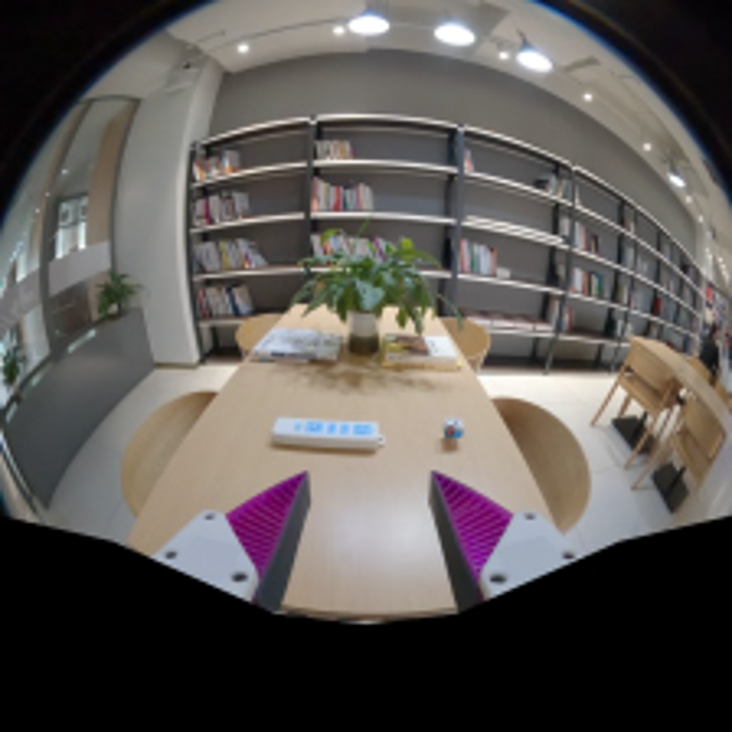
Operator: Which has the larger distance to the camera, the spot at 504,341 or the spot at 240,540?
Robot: The spot at 504,341
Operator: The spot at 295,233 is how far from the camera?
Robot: 7.0 ft
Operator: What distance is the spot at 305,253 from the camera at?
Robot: 6.7 ft
